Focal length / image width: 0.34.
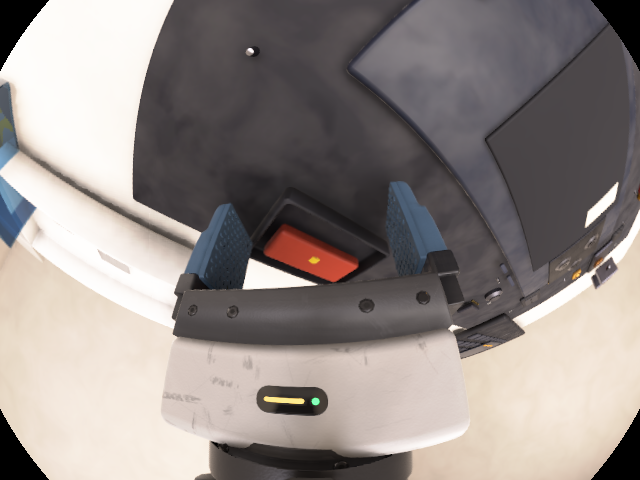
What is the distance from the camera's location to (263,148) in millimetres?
115

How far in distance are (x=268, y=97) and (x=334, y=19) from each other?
5.1 cm

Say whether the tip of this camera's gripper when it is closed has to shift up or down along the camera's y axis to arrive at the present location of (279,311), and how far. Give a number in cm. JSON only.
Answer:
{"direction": "down", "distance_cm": 3.7}

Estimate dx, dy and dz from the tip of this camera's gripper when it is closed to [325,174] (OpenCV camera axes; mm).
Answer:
(8, -25, -2)

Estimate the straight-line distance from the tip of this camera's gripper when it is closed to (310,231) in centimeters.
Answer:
2.6

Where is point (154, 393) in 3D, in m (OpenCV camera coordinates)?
(-1.196, 1.110, 0.969)

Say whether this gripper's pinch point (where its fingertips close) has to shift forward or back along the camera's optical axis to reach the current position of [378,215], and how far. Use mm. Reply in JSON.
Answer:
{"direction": "forward", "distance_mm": 23}

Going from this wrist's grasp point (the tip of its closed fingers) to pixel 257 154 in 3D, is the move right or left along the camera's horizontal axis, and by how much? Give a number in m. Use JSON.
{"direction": "left", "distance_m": 0.032}

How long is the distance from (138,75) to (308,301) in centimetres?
16.4

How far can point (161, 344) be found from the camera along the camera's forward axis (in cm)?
121.7

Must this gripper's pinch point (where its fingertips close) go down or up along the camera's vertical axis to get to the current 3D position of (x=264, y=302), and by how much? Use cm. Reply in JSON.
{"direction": "down", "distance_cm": 3.5}

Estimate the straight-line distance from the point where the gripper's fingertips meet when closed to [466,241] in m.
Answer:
0.148

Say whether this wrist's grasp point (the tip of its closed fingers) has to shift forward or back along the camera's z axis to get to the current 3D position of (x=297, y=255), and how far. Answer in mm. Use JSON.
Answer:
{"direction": "forward", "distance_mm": 25}

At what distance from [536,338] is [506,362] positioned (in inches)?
16.22

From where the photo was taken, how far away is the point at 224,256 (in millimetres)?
107

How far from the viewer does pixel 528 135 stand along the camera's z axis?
77 millimetres

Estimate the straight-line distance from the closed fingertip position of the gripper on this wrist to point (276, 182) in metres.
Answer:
0.032

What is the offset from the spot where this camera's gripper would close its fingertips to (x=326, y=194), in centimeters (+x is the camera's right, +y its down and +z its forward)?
(0.9, -1.5, 1.0)

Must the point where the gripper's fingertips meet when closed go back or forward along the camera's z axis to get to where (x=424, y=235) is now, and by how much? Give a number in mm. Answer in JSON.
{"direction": "back", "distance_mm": 48}

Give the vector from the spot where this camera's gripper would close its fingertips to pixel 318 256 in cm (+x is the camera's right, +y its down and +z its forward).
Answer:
(0.4, 2.7, 2.5)
